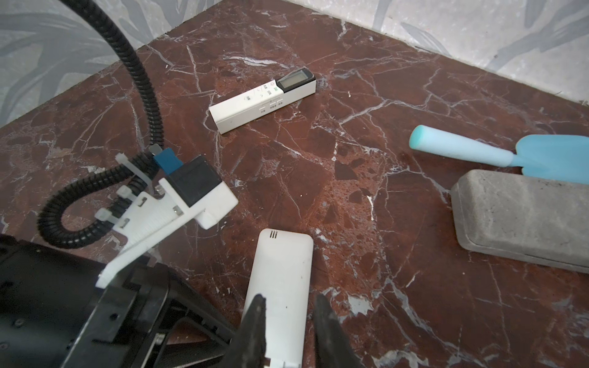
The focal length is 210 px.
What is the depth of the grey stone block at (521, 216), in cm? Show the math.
True size ≈ 7.1 cm
Opposite edges: (515, 259), (528, 176)
Size in pixels = √((528 − 515)² + (259 − 176)²) = 84 px
Depth = focal length × true size ÷ size in pixels = 210 × 7.1 ÷ 84 = 17.8 cm
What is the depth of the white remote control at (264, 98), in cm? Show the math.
True size ≈ 14.9 cm
Opposite edges: (214, 121), (314, 76)
Size in pixels = √((314 − 214)² + (121 − 76)²) = 110 px
Depth = focal length × true size ÷ size in pixels = 210 × 14.9 ÷ 110 = 28.4 cm
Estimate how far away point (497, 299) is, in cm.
17.9
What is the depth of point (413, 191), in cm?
23.0
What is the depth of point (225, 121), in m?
0.28
